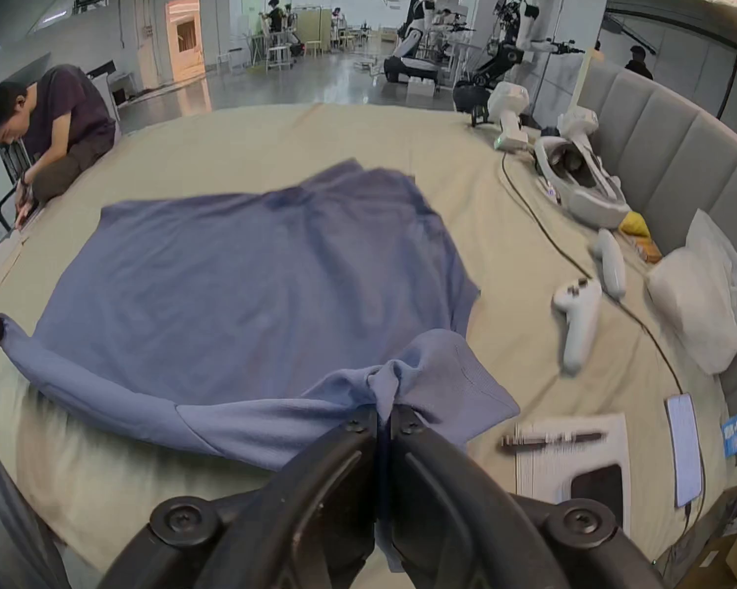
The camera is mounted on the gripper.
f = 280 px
How much distance separates the camera from pixel x=536, y=379?
A) 253 mm B) 157 mm
-> A
What's the camera depth reading for pixel x=513, y=479?
A) 1111 mm B) 620 mm C) 193 mm D) 346 mm
-> C
Which is at a greater distance from the camera, pixel x=266, y=162 or pixel x=270, y=291?
A) pixel x=270, y=291 B) pixel x=266, y=162
-> B
Distance, pixel x=266, y=162 to pixel x=217, y=83?
A) 2624 mm B) 10255 mm C) 5188 mm D) 20272 mm
-> C
